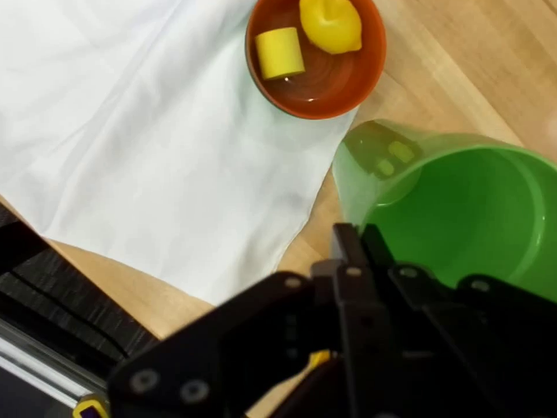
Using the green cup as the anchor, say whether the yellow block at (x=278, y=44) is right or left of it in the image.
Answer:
Left.
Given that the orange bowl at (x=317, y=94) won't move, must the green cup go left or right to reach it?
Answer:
Left.
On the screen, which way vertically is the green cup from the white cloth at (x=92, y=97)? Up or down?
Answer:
Down.
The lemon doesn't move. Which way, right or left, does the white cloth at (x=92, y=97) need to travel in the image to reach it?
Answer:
Right.
